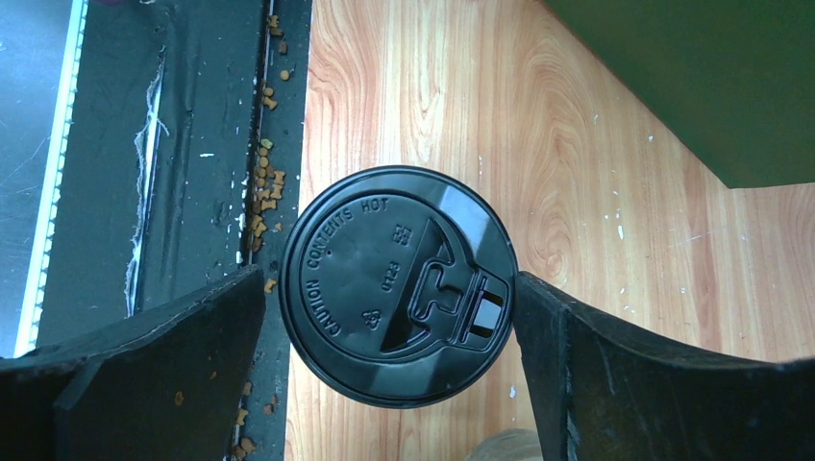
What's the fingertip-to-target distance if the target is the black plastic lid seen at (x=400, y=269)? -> 0.8 centimeters
